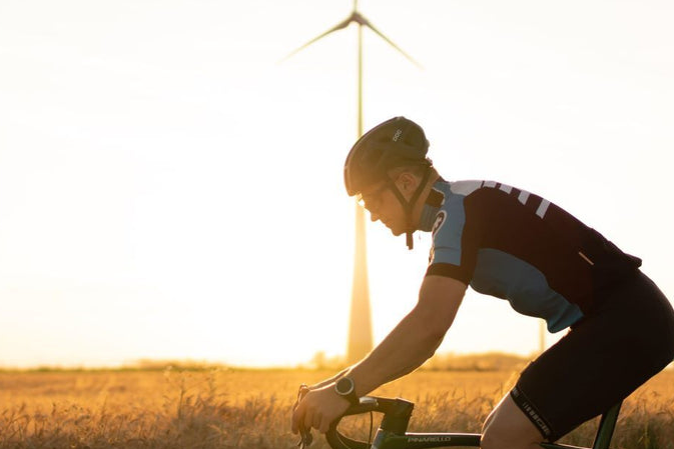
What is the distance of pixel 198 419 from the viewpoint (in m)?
11.5

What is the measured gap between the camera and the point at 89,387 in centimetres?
4485

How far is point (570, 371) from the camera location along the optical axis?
207 inches

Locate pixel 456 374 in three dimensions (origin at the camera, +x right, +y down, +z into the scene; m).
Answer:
(5.49, 6.92, 51.19)

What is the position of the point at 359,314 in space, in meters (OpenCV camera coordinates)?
(0.90, 3.70, 45.70)

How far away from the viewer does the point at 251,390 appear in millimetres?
21186

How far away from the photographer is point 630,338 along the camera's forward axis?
530 centimetres

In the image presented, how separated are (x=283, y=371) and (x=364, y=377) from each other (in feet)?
205

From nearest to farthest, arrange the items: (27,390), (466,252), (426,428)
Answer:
(466,252) < (426,428) < (27,390)

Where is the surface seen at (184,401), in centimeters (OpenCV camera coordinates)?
(-183, 213, 1333)

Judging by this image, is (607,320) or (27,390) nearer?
(607,320)

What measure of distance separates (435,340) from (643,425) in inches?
225

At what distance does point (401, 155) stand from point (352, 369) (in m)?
1.07

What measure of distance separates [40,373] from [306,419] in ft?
232

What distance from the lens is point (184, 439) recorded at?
9.87m

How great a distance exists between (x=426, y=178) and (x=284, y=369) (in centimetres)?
6700

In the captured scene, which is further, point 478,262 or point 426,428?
point 426,428

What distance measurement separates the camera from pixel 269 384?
99.9ft

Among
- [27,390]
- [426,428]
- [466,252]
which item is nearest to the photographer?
[466,252]

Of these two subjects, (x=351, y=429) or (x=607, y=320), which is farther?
(x=351, y=429)

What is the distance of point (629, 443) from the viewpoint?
9580mm

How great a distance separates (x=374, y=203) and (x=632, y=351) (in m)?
1.46

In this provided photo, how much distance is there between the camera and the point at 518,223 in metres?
5.40
